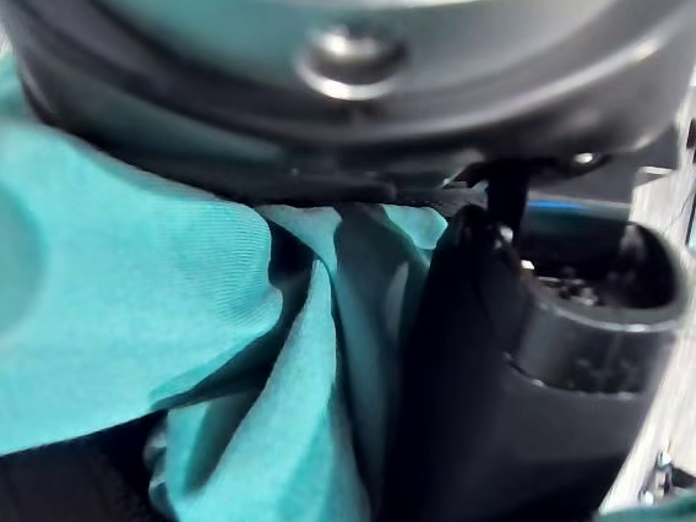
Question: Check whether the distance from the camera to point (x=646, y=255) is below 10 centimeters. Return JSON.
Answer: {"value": true}

